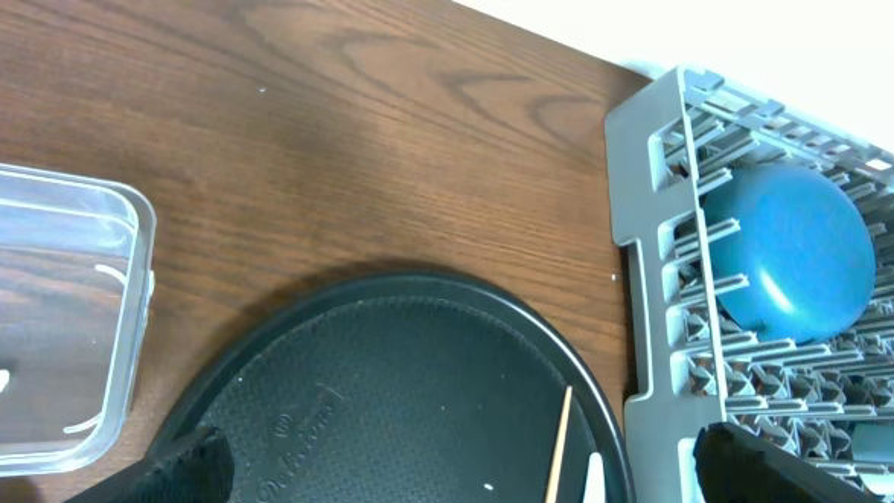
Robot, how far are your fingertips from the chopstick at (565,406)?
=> It measures 0.347 m.
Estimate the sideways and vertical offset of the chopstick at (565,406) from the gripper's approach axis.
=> It's 0.085 m right and 0.214 m down.
